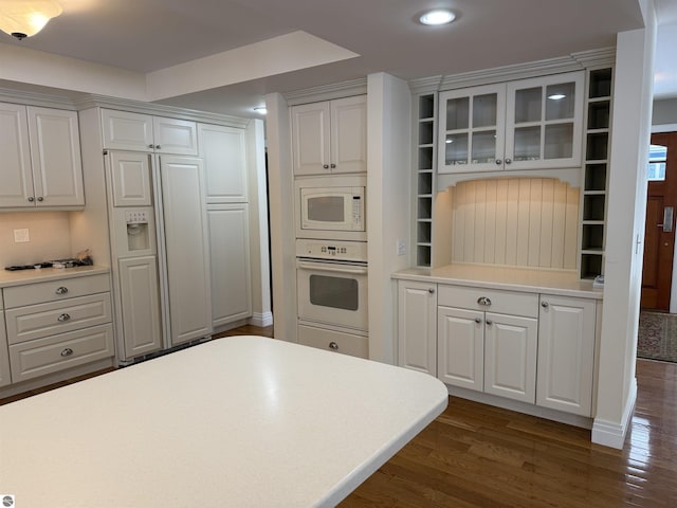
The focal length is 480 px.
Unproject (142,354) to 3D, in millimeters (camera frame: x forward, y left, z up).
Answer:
(4027, 1645, -838)

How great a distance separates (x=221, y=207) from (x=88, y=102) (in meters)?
1.43

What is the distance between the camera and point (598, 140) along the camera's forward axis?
9.36 feet

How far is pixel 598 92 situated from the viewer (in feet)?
9.32

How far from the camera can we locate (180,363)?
1.53 metres

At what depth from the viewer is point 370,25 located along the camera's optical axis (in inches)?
88.0

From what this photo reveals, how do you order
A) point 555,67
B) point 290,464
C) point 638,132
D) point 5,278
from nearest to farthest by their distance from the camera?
point 290,464, point 638,132, point 555,67, point 5,278

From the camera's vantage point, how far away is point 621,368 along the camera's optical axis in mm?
2541

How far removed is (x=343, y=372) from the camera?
1413 mm

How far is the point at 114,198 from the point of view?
12.3ft

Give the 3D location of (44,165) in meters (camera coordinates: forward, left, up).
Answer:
(3.58, 2.19, 0.66)

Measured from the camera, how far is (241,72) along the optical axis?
3.25 m

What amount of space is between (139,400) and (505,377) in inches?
93.0

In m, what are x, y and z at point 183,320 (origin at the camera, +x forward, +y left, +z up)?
(4.27, 1.38, -0.59)

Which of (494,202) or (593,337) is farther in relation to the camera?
(494,202)

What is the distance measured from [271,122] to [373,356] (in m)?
1.90

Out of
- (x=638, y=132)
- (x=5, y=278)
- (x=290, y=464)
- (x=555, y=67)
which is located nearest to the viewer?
(x=290, y=464)

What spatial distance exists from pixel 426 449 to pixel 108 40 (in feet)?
10.2

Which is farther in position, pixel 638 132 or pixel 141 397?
pixel 638 132

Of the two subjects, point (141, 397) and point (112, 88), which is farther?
point (112, 88)

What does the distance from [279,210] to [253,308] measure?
1.68m

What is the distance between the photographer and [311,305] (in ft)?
12.3

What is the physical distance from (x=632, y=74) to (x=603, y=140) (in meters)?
0.52
